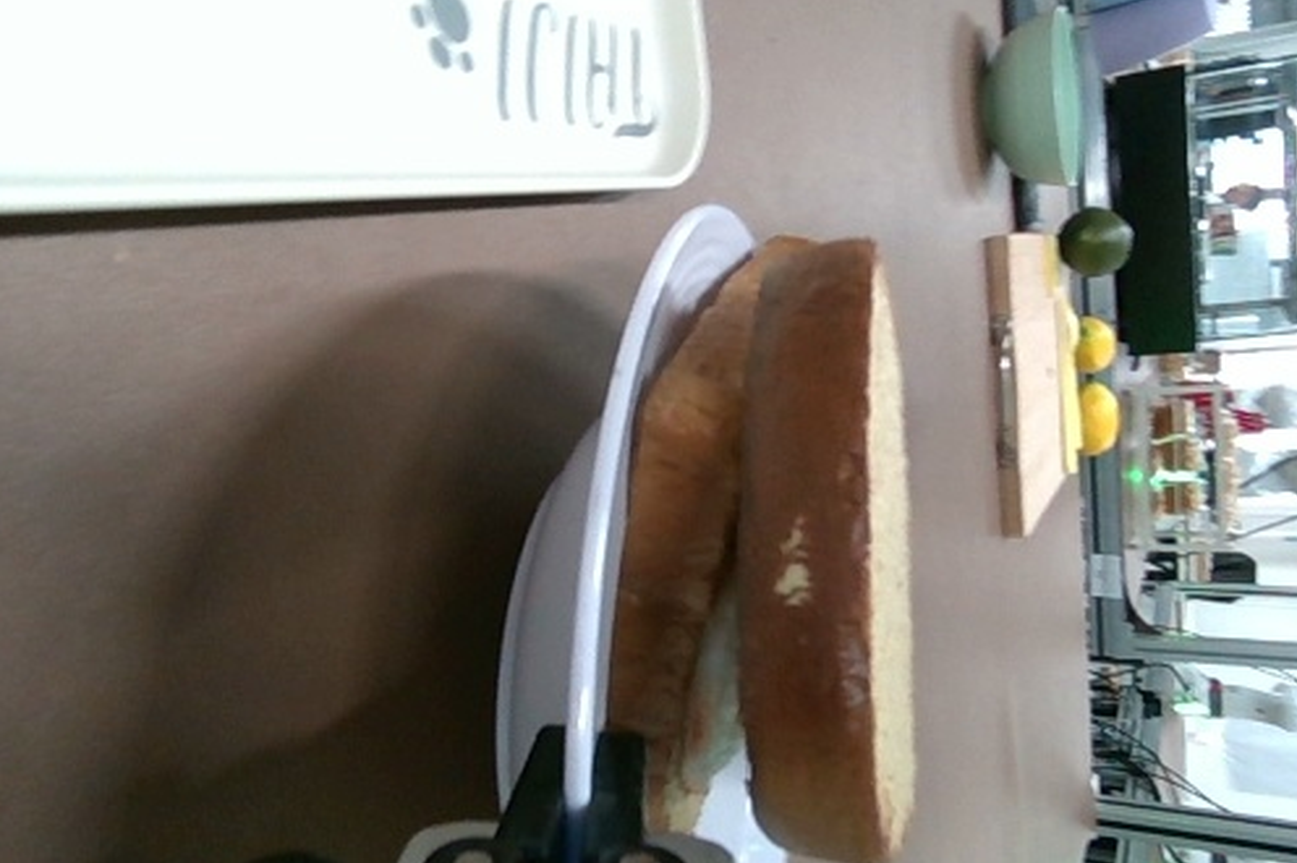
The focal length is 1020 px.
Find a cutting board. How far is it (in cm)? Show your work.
Location: (1034, 364)
Edges: (1024, 233), (1042, 517)
Size in the image = sqrt((1042 - 1024)**2 + (517 - 233)**2) = 285 px
Real size ~ 23.9 cm
Distance from the camera = focal length * real size / size in the image = 1020 * 23.9 / 285 = 85.5 cm
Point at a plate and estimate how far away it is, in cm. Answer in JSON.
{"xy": [532, 670], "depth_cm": 16.4}
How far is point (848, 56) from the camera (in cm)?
47.3
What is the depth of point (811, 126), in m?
0.43
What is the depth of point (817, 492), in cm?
13.9
